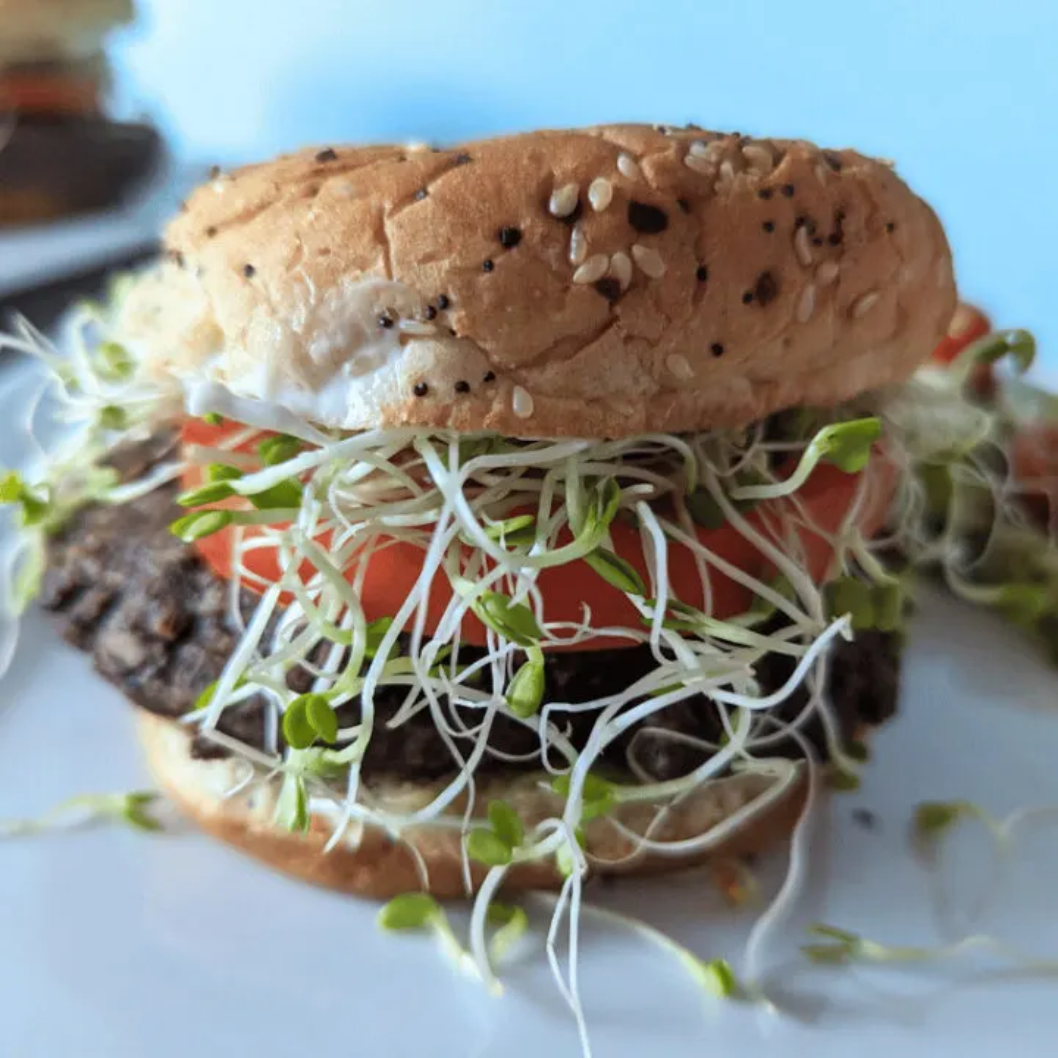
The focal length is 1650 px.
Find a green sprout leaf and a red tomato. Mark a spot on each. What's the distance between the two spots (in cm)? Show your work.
Green sprout leaf: pixel (999, 350), depth ~ 25.5 cm
Red tomato: pixel (578, 573), depth ~ 19.8 cm
Offset across the image ~ 7.5 cm
Depth offset = 25.5 - 19.8 = 5.7 cm
Total distance = sqrt(offset across the image**2 + depth offset**2) = sqrt(7.5**2 + 5.7**2) = 9.4 cm
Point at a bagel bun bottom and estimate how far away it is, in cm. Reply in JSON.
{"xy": [443, 845], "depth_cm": 20.9}
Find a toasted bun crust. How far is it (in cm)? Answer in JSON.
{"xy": [553, 284], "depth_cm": 18.4}
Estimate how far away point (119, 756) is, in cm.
23.9
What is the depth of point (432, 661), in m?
0.198
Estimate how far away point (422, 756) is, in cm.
20.6
